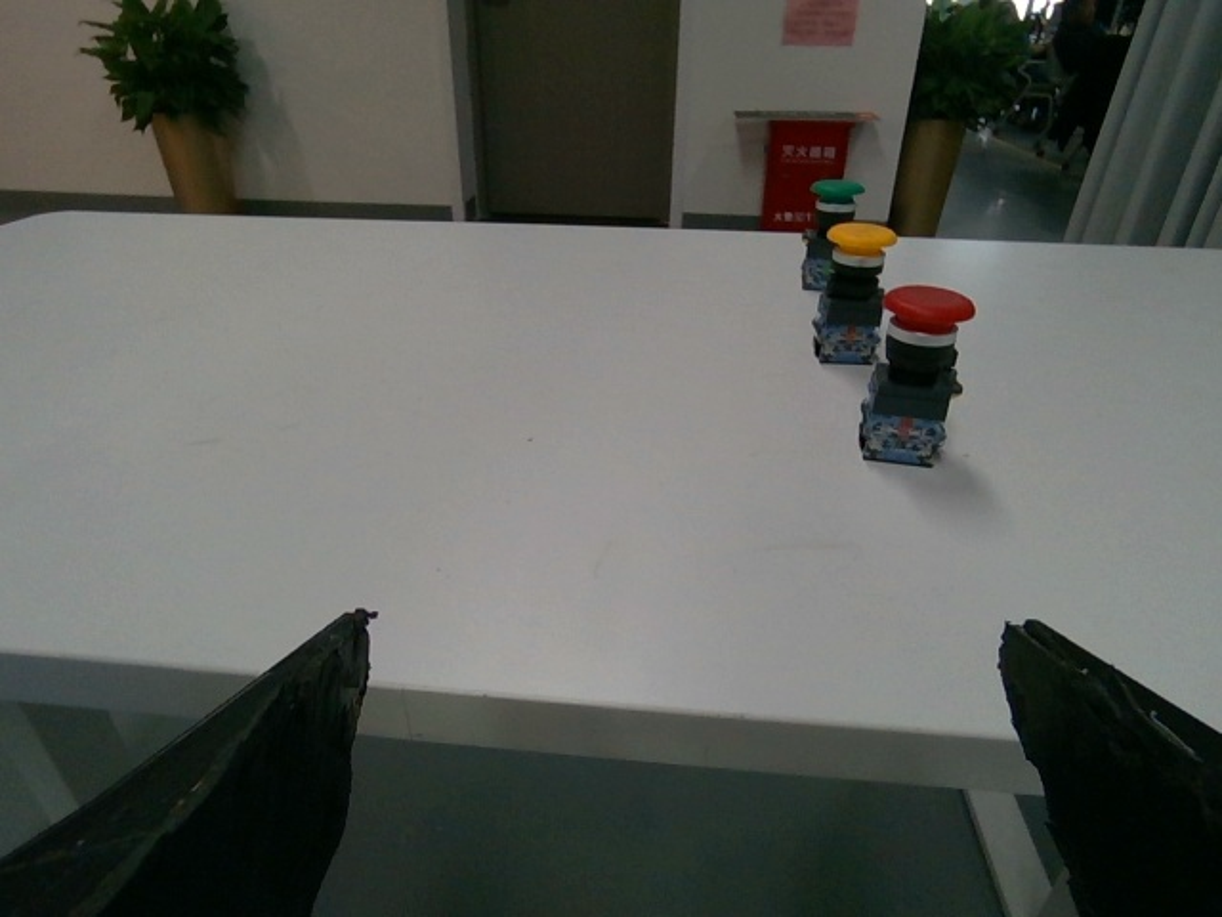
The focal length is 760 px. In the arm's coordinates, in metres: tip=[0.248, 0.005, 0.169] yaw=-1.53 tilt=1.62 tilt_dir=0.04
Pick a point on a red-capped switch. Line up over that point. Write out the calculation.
Red-capped switch: at (911, 373)
Spot straight below the gripper: below the picture
Error right in the picture ≈ 0.121 m
Error up in the picture ≈ 0.233 m
Picture right, in the arm's axes = (cos(yaw), sin(yaw)) = (cos(-1.53), sin(-1.53)) = (0.041, -0.999)
Picture up, in the arm's axes = (-sin(yaw), cos(yaw)) = (0.999, 0.041)
Move = error right × picture right + error up × picture up = 0.121 × (0.041, -0.999) + 0.233 × (0.999, 0.041) = (0.238, -0.111) m
Target = tip + move = (0.248, 0.005) + (0.238, -0.111) = (0.486, -0.106) m
Distance to move = √(0.238² + (-0.111)²) = 0.263 m
Lined up before the move (within 0.02 m)? 0.263 ≥ 0.02, so no
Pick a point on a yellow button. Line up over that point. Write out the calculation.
Yellow button: at (856, 291)
Spot straight below the gripper: below the picture
Error right in the picture ≈ 0.130 m
Error up in the picture ≈ 0.354 m
Picture right, in the arm's axes = (cos(yaw), sin(yaw)) = (cos(-1.53), sin(-1.53)) = (0.041, -0.999)
Picture up, in the arm's axes = (-sin(yaw), cos(yaw)) = (0.999, 0.041)
Move = error right × picture right + error up × picture up = 0.130 × (0.041, -0.999) + 0.354 × (0.999, 0.041) = (0.359, -0.115) m
Target = tip + move = (0.248, 0.005) + (0.359, -0.115) = (0.607, -0.110) m
Distance to move = √(0.359² + (-0.115)²) = 0.377 m
Lined up before the move (within 0.02 m)? 0.377 ≥ 0.02, so no
